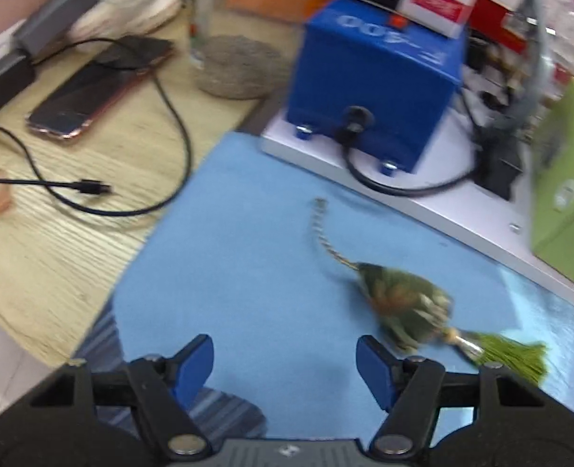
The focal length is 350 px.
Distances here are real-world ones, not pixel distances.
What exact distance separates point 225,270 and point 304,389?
3.01 inches

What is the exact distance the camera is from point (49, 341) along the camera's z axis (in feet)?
0.528

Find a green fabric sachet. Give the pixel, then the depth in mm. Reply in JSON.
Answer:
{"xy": [409, 308], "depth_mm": 160}

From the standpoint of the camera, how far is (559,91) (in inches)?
9.44

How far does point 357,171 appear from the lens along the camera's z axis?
0.210 metres

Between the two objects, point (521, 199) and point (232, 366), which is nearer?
point (232, 366)

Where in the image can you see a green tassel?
(512,358)

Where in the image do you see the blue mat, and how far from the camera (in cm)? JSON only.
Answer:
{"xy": [262, 235], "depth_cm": 20.4}

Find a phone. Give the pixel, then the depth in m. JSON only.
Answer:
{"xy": [92, 88], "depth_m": 0.258}

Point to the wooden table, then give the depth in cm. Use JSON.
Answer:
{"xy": [21, 249], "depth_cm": 18.6}

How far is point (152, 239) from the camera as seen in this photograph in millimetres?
194

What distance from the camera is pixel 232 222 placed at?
206 millimetres

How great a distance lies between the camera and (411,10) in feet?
0.607

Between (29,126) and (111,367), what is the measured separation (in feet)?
0.736

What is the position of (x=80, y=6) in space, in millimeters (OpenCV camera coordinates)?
(-215, -240, 263)

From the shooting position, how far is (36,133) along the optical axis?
238mm

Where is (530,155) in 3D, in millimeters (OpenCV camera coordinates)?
(227, -77, 267)

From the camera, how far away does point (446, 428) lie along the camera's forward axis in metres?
0.155

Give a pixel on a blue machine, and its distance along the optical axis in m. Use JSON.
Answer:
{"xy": [375, 83], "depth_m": 0.186}

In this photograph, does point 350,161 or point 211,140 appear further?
point 211,140

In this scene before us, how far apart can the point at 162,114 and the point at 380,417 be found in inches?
10.25

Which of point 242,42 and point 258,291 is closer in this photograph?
point 258,291

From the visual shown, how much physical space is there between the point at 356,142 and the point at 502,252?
0.125 meters
